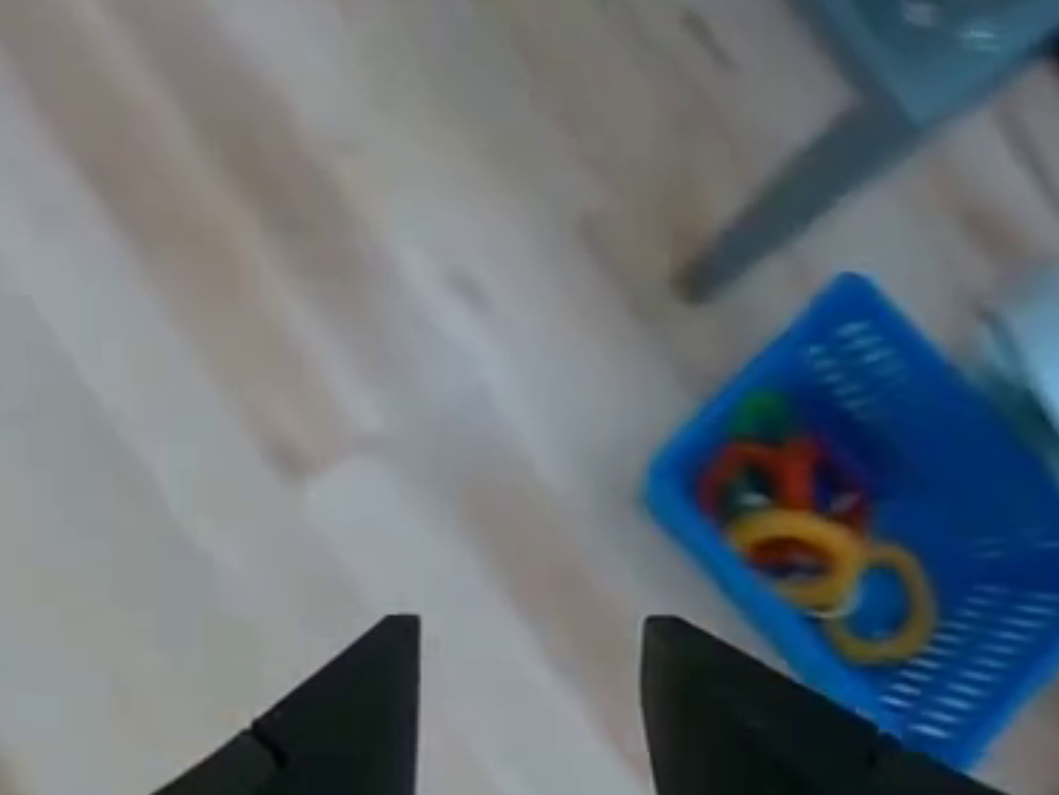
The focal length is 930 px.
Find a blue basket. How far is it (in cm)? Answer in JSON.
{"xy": [1026, 564], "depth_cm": 36.7}
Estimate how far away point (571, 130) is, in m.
0.387
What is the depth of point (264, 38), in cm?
37.1
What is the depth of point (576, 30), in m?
0.393
